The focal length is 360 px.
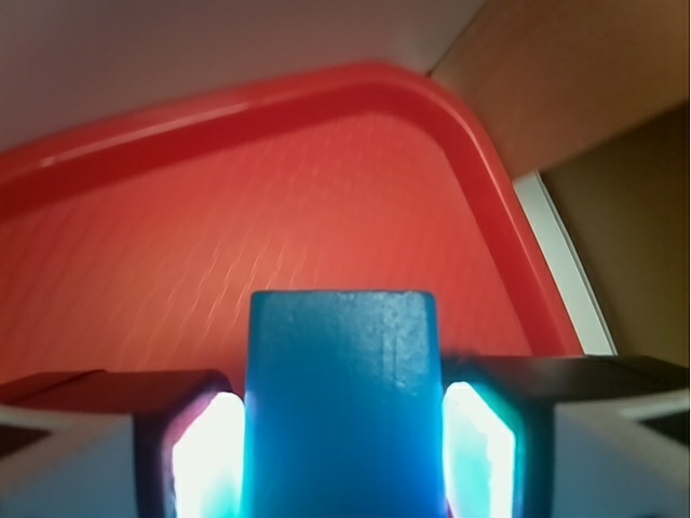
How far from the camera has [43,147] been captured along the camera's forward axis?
0.125m

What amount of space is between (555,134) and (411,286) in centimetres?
9.0

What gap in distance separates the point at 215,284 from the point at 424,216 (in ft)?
0.332

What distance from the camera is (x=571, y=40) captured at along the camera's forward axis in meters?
0.122

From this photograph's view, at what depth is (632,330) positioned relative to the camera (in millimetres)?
188

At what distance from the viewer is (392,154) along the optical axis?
174 mm

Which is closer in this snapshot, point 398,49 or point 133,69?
point 133,69

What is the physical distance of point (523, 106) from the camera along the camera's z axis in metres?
0.154

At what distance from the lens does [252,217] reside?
0.151m

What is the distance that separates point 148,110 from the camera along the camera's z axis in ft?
0.445

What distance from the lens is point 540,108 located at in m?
0.147

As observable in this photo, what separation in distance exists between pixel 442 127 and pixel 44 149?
17.3 centimetres

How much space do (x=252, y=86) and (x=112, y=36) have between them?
56mm

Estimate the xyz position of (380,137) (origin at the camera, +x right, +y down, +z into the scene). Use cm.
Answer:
(2.6, -6.2, 17.4)

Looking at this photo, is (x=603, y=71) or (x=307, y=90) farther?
(x=307, y=90)

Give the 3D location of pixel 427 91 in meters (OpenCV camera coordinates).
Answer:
(0.048, -0.083, 0.169)
